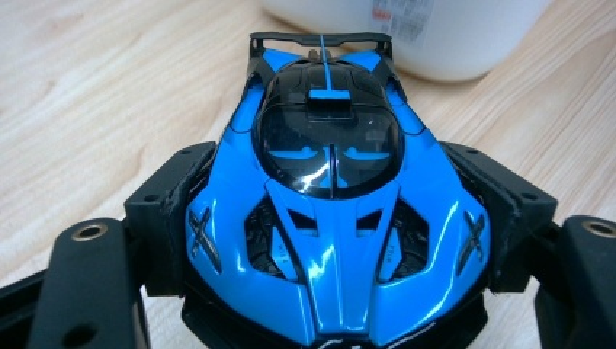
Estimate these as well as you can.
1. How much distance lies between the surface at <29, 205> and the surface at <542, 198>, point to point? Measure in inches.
8.1 inches
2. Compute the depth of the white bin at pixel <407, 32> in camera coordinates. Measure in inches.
6.3 inches
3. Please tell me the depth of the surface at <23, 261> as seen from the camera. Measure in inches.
5.4 inches
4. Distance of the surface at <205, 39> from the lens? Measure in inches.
8.4 inches
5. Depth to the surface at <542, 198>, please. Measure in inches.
2.9 inches
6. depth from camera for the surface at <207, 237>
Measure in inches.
2.8 inches
